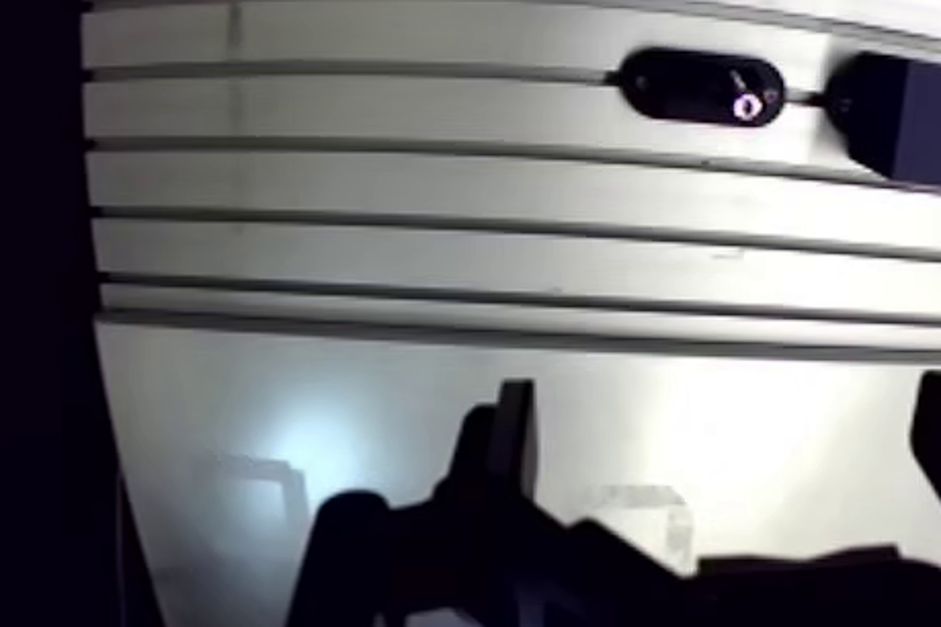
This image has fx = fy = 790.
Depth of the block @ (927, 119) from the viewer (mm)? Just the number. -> 428
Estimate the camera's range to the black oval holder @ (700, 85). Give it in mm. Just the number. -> 468
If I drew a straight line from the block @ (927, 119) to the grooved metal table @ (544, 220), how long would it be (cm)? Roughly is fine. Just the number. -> 25
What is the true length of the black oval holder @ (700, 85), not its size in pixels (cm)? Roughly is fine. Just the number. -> 11
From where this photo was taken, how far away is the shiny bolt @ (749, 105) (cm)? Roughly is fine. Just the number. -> 44
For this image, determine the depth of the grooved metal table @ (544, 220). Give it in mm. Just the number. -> 511
